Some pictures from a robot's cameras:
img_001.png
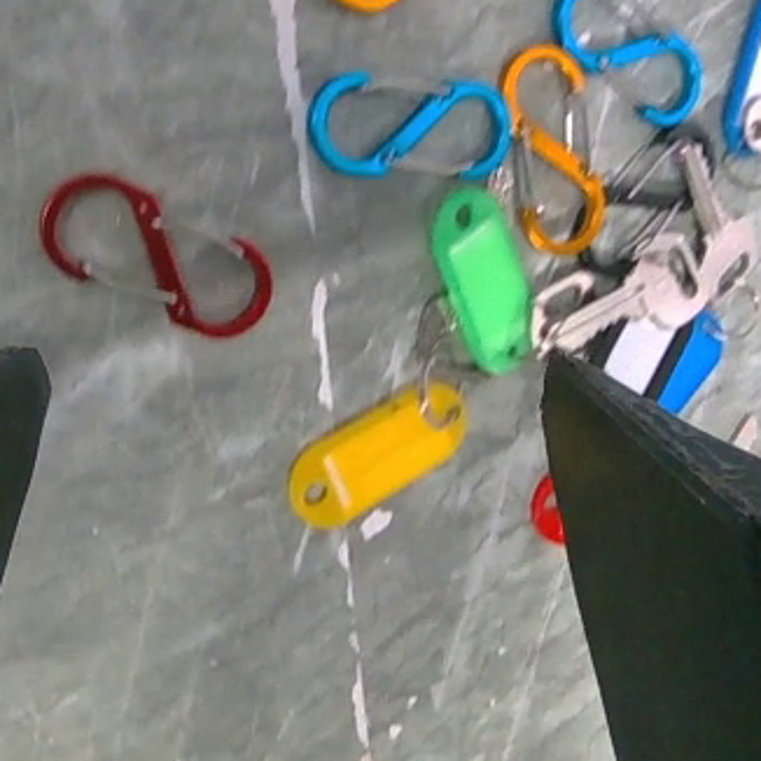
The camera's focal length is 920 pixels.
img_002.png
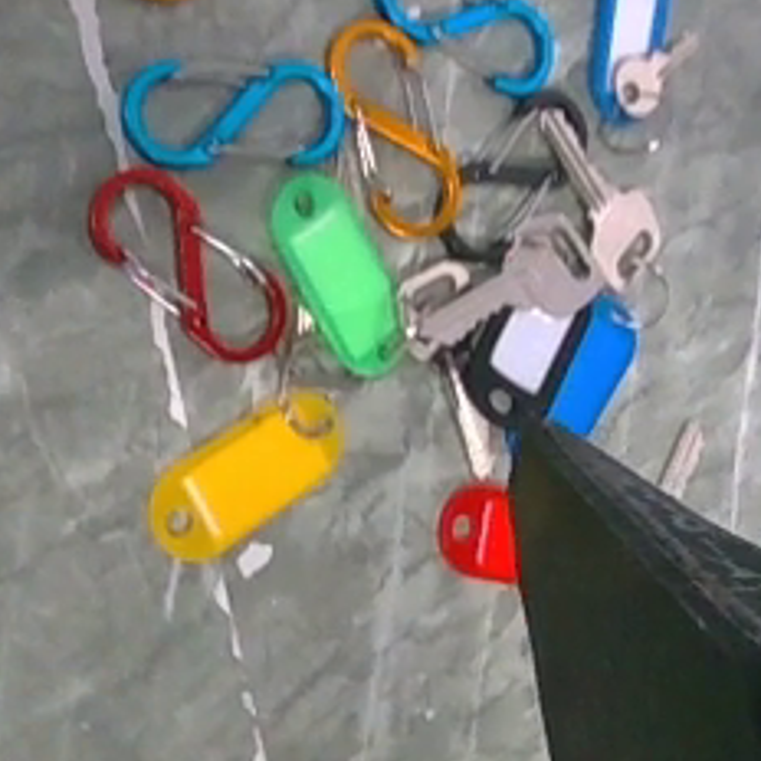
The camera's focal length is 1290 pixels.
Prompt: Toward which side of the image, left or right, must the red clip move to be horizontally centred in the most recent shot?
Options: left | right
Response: right

